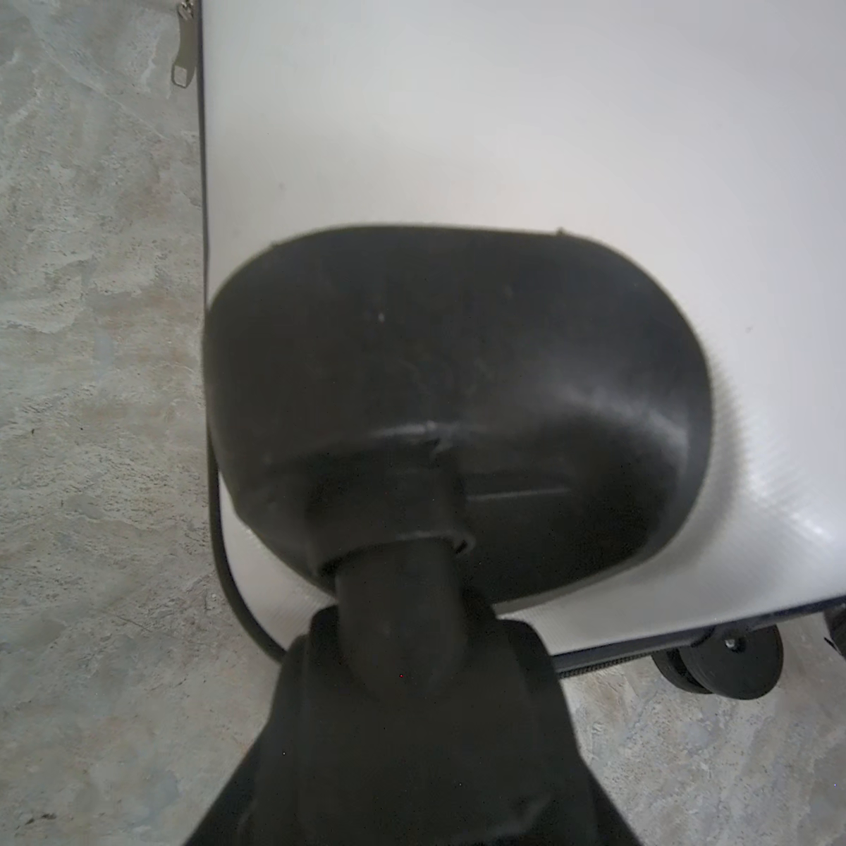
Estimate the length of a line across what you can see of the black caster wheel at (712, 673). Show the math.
True span: about 6.9 cm
Endpoints: (671, 683), (782, 657)
Span in pixels = sqrt((782 - 671)^2 + (683 - 657)^2) = 114 px
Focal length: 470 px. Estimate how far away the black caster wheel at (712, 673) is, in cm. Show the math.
Depth = focal length * true span / span in pixels = 470 * 6.9 / 114 = 28.4 cm
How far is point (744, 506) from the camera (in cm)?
7.4
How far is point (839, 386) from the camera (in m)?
0.080
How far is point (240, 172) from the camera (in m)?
0.082
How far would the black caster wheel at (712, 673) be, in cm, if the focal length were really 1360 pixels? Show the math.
Depth = focal length * true span / span in pixels = 1360 * 6.9 / 114 = 82.3 cm
